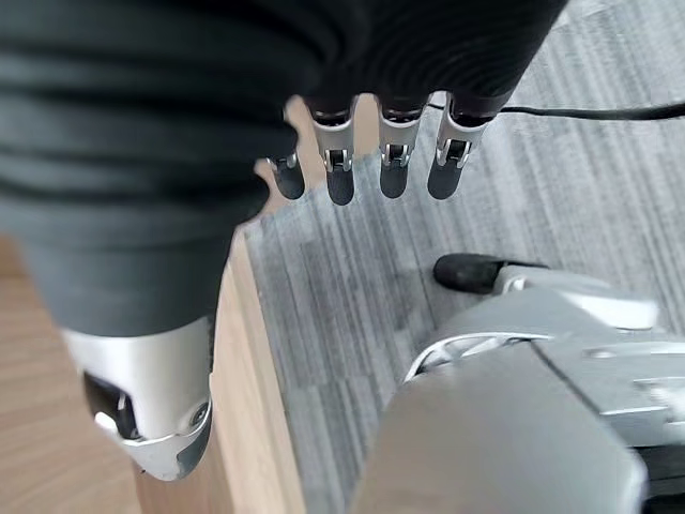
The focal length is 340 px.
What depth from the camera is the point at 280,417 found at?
683 millimetres

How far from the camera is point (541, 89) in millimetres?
549

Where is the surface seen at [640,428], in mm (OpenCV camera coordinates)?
(104, 51, 110)

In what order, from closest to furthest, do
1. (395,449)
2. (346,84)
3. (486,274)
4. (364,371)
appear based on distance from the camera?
(346,84) < (395,449) < (486,274) < (364,371)

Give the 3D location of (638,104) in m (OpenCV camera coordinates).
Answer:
(0.474, -0.254, 0.505)

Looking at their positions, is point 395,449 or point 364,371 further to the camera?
point 364,371

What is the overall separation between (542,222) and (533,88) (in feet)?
0.72

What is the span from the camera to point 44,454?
0.59 m

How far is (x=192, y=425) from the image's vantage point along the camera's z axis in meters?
0.08

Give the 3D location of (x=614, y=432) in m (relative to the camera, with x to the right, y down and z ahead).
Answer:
(0.092, 0.050, 0.107)

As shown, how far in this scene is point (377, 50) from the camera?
0.06 meters

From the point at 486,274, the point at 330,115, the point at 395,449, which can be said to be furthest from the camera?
the point at 486,274

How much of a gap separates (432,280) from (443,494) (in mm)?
523

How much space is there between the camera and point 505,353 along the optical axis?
0.16 metres

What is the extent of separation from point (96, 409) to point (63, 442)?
0.74m

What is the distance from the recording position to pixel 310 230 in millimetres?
687

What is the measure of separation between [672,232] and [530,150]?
23.1 cm

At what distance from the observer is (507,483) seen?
3.83 inches

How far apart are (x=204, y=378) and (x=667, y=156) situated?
70.0 centimetres

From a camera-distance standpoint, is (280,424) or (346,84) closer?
(346,84)

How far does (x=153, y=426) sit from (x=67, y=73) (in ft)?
0.22

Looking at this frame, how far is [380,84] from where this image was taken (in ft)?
0.25

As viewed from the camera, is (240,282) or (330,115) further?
(240,282)
